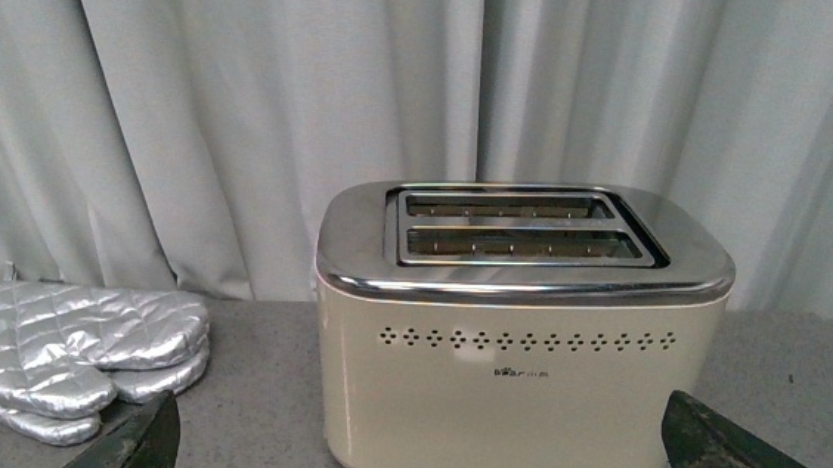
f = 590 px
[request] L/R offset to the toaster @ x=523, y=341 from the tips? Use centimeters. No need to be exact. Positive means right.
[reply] 8
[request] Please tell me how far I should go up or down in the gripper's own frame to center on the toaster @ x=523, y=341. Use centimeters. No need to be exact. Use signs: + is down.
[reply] 13
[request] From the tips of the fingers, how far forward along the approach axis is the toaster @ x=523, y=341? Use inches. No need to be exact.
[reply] 8
